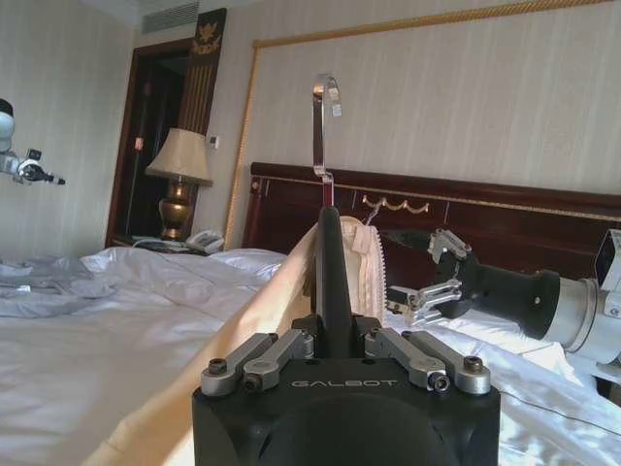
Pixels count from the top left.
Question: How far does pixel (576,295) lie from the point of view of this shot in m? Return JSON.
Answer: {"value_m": 0.34}

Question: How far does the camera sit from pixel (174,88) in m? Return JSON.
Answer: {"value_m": 3.49}

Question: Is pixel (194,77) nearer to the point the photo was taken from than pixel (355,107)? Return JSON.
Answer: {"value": false}

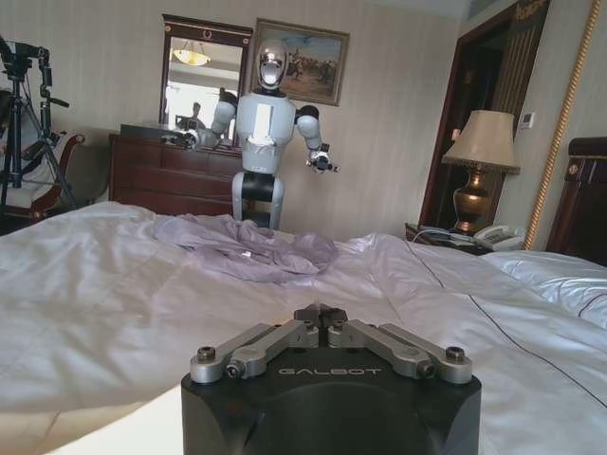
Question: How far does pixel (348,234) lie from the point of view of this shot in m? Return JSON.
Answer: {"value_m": 3.61}

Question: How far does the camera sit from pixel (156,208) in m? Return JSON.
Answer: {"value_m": 2.98}

